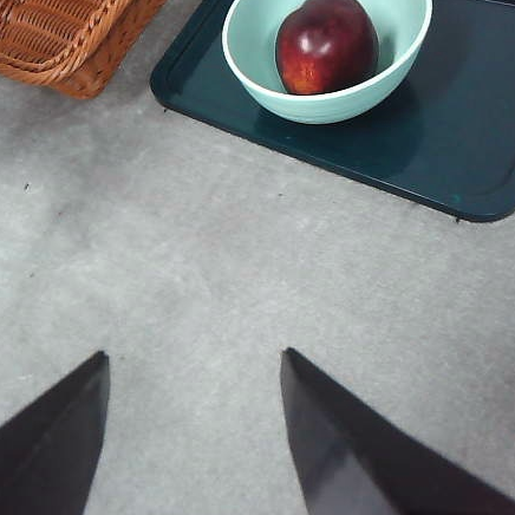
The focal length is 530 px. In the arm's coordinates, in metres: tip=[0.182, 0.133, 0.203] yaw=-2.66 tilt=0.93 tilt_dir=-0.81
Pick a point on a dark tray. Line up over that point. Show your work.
Dark tray: at (460, 141)
Where the gripper would land: (312, 461)
Offset right in the picture ≈ 0.106 m
Offset up in the picture ≈ 0.172 m
Picture right, in the arm's axes = (cos(yaw), sin(yaw)) = (cos(-2.66), sin(-2.66)) = (-0.886, -0.463)
Picture up, in the arm's axes = (-sin(yaw), cos(yaw)) = (0.463, -0.886)
Move = offset right · picture right + offset up · picture up = 0.106 · (-0.886, -0.463) + 0.172 · (0.463, -0.886) = (-0.014, -0.201) m
Goal = tip + move = (0.182, 0.133) + (-0.014, -0.201) = (0.168, -0.068) m
Distance to move = √((-0.014)² + (-0.201)²) = 0.201 m
Lined up to begin with (within 0.02 m)? 0.201 ≥ 0.02, so no
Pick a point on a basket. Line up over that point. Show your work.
Basket: at (39, 33)
Where the gripper would land: (312, 461)
Offset right in the picture ≈ -0.195 m
Offset up in the picture ≈ 0.351 m
Picture right, in the arm's axes = (cos(yaw), sin(yaw)) = (cos(-2.66), sin(-2.66)) = (-0.886, -0.463)
Picture up, in the arm's axes = (-sin(yaw), cos(yaw)) = (0.463, -0.886)
Move = offset right · picture right + offset up · picture up = -0.195 · (-0.886, -0.463) + 0.351 · (0.463, -0.886) = (0.335, -0.221) m
Goal = tip + move = (0.182, 0.133) + (0.335, -0.221) = (0.517, -0.088) m
Distance to move = √(0.335² + (-0.221)²) = 0.401 m
Lined up to begin with (within 0.02 m)? 0.401 ≥ 0.02, so no
